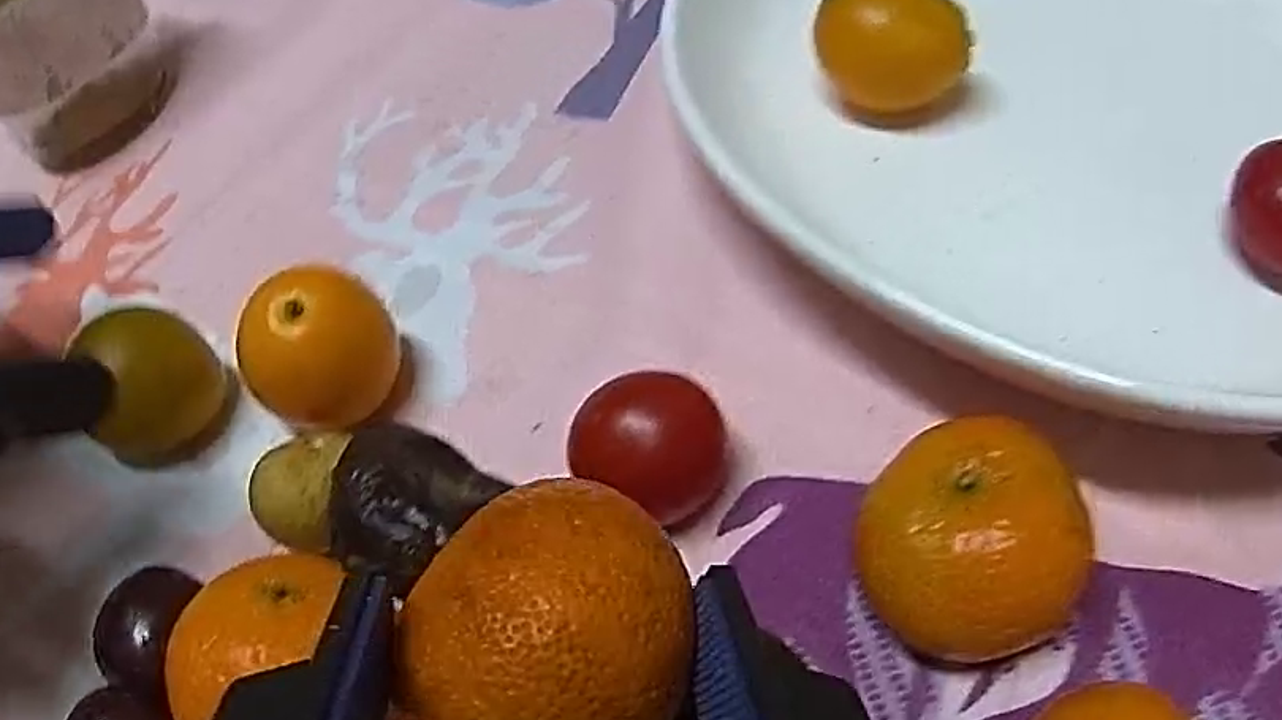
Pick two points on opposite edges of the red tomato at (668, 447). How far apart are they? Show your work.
Actual size ≈ 2.9 cm
Edges: (586, 402), (722, 477)
Size in the image = sqrt((722 - 586)^2 + (477 - 402)^2) = 155 px
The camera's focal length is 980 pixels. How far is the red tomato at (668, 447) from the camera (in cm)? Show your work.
Distance = focal length * actual size / size in the image = 980 * 2.9 / 155 = 18.3 cm
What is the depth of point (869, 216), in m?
0.22
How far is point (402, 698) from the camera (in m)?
0.12
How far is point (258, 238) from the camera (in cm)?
28.0
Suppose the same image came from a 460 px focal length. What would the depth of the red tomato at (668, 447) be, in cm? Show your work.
Distance = focal length * actual size / size in the image = 460 * 2.9 / 155 = 8.6 cm
